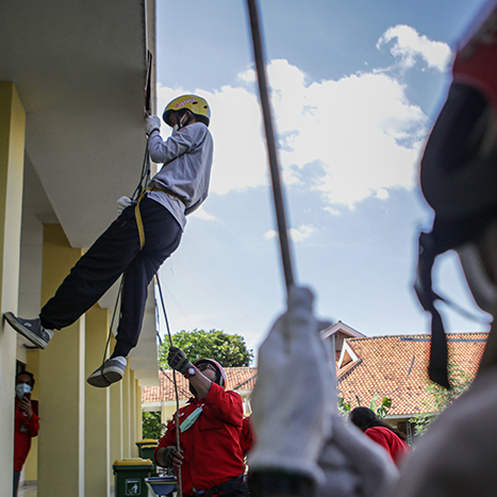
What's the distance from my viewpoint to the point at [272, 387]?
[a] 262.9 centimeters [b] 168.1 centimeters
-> b
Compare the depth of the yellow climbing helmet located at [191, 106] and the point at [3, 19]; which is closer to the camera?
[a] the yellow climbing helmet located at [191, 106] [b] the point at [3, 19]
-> b
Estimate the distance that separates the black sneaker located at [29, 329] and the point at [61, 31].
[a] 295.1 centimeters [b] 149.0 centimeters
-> b
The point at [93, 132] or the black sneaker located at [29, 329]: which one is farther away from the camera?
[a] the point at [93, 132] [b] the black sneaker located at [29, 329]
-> a
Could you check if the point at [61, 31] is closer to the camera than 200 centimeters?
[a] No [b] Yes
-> a
